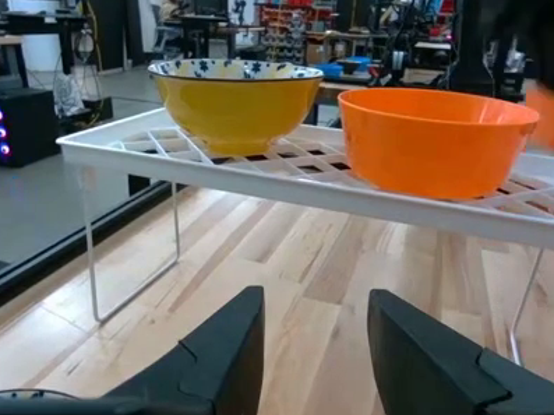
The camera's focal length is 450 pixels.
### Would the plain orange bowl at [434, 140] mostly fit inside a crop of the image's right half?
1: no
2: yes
2

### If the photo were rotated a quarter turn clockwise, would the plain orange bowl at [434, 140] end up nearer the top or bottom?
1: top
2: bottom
2

